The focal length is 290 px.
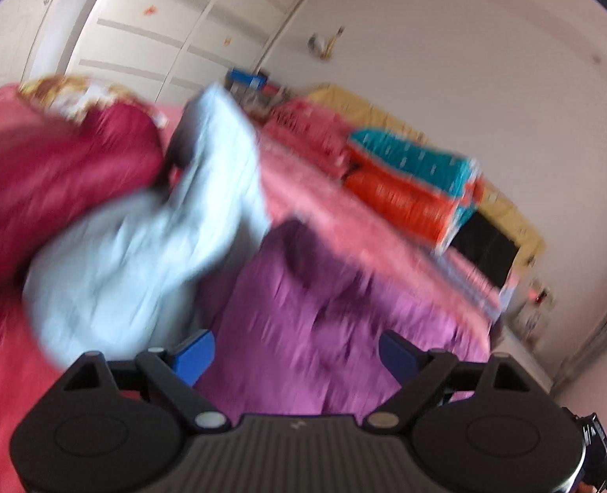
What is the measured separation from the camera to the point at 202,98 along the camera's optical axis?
0.896 feet

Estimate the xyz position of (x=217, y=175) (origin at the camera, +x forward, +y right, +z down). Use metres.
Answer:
(0.257, -0.079, -0.066)

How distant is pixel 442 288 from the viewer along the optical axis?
113.3cm

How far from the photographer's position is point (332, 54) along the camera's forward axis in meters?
1.98

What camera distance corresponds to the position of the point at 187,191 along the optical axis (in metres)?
0.24

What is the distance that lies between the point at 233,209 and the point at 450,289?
1180 mm

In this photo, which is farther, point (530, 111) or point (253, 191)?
point (530, 111)

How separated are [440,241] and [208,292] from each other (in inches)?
45.13

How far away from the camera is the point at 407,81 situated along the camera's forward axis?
171.8cm

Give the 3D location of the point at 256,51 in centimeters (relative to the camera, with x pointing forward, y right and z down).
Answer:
(220.0, -40.9, -175.8)

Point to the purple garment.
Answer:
(331,328)

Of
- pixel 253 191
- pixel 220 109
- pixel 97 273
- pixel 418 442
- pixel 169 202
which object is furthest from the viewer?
pixel 253 191

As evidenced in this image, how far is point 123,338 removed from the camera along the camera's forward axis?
189 millimetres

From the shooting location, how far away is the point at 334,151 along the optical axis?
146.1cm

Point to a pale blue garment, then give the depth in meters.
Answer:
(150,257), 0.200 meters

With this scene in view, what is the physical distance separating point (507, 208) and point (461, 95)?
30.80 inches

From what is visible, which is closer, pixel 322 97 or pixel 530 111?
pixel 530 111

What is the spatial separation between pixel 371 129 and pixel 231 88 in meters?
1.45

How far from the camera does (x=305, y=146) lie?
61.22 inches
